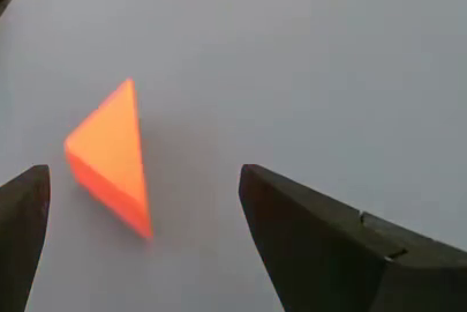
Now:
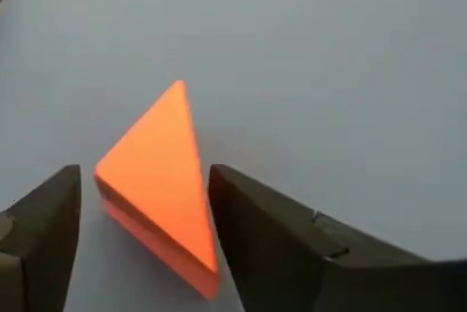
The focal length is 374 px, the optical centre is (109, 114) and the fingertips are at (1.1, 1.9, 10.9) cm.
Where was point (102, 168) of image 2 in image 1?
[69, 145]
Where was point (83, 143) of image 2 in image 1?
[57, 132]
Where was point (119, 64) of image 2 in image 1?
[90, 67]
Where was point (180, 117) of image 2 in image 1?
[129, 107]
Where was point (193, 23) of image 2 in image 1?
[152, 35]
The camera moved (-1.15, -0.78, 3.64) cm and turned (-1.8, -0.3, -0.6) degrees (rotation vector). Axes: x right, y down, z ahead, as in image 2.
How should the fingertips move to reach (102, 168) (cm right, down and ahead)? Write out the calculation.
Same point in image 1: (69, 145)
Lens distortion: small
Corrected for the turn = (69, 145) rotated by (1.8, 0.3, 0.6) degrees = (71, 133)
Shift in y = 133 - 168 = -35 px
Pixels from centre = 133 - 114 = 19 px
Depth = (focal length × move down - pixels from centre × move ahead) / shift = (374 × (-0.78) - 19 × 3.64) / (-35) = (-291.72 - 69.16) / (-35) = -360.88 / (-35) = 10.3 cm
Right of the camera = (x - centre x) × depth / focal length = (102 - 109) × 10.3 / 374 = -0.2 cm
Down from the camera = (y - centre y) × depth / focal length = (168 - 114) × 10.3 / 374 = 1.5 cm
From the fingertips = (right, down, depth) - fingertips = (-0.2, 1.5, 10.3) - (1.1, 1.9, 10.9) = (-1.3, -0.4, -0.6) cm
Between the fingers? yes
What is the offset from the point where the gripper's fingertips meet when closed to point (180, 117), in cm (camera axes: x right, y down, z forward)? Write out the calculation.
Same point in image 1: (129, 107)
Lens distortion: small
Corrected for the turn = (129, 107) rotated by (1.8, 0.3, 0.6) degrees = (131, 95)
Shift in x = 131 - 180 = -49 px
Pixels from centre = 131 - 109 = 22 px
Depth = (focal length × move right - pixels from centre × move ahead) / shift = (374 × (-1.15) - 22 × 3.64) / (-49) = (-430.1 - 80.08) / (-49) = -510.18 / (-49) = 10.4 cm
Right of the camera = (x - centre x) × depth / focal length = (180 - 109) × 10.4 / 374 = 2.0 cm
Down from the camera = (y - centre y) × depth / focal length = (117 - 114) × 10.4 / 374 = 0.1 cm
From the fingertips = (right, down, depth) - fingertips = (2.0, 0.1, 10.4) - (1.1, 1.9, 10.9) = (0.9, -1.8, -0.5) cm
Between the fingers? no
